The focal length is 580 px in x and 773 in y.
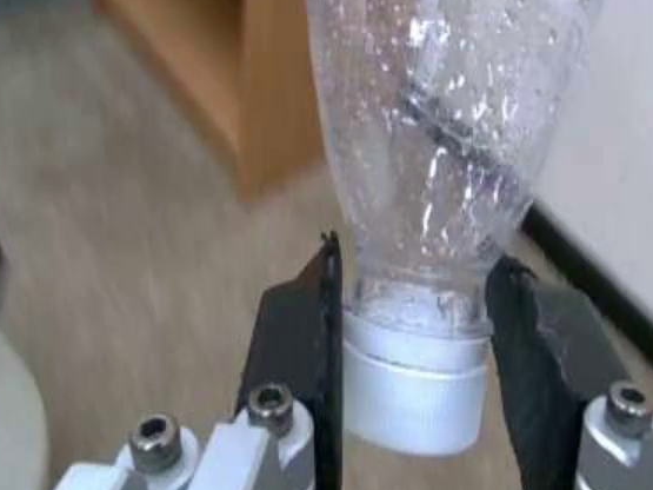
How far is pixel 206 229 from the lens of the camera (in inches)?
30.51

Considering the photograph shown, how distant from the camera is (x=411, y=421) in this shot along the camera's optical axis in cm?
12.2

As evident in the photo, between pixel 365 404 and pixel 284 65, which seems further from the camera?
pixel 284 65

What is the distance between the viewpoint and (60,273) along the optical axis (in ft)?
2.307

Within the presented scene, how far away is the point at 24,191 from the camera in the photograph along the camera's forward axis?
2.497ft

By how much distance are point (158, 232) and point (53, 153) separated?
175 millimetres

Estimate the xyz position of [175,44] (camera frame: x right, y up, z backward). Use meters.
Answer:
(-0.217, 0.218, -0.865)

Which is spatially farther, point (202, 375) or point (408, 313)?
point (202, 375)

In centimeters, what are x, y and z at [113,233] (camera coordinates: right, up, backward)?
(-26.8, 1.0, -74.8)

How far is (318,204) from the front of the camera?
2.732 feet

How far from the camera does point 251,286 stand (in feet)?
2.411

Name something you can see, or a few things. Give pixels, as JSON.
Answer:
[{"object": "small clear bottle", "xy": [452, 100]}]

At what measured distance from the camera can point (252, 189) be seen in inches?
30.90

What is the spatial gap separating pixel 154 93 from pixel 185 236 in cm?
22.8

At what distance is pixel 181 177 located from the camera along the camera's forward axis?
0.819 m

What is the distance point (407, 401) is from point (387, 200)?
0.032 meters

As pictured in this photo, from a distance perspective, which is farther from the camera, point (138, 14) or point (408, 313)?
point (138, 14)
